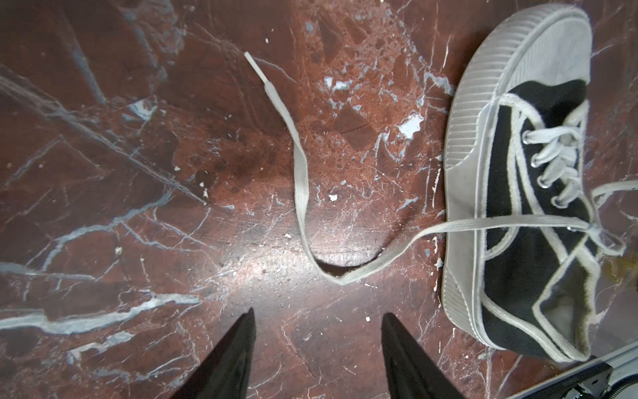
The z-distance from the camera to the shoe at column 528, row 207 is 14.9 centimetres.
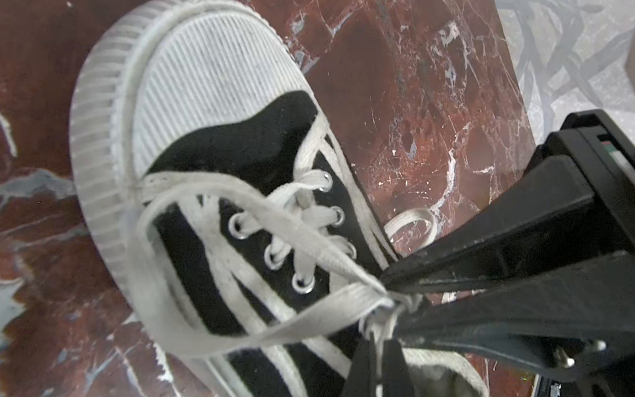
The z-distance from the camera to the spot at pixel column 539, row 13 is 46.1 centimetres.
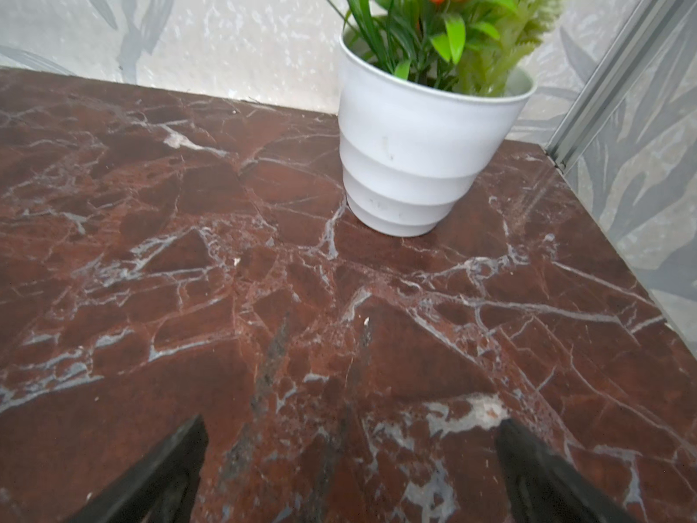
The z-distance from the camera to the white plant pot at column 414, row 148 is 17.8 centimetres.
